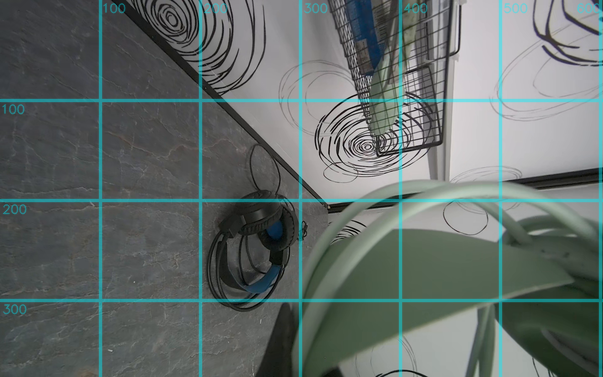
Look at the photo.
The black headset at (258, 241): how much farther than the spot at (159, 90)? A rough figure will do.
15 centimetres
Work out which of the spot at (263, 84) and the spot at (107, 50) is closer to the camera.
The spot at (107, 50)
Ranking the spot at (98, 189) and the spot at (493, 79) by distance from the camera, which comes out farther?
The spot at (493, 79)
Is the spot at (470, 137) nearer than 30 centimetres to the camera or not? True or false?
False
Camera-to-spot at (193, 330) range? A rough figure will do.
34 centimetres
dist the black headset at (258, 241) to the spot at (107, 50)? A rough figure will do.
40 centimetres
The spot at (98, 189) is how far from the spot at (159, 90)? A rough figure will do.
18 centimetres
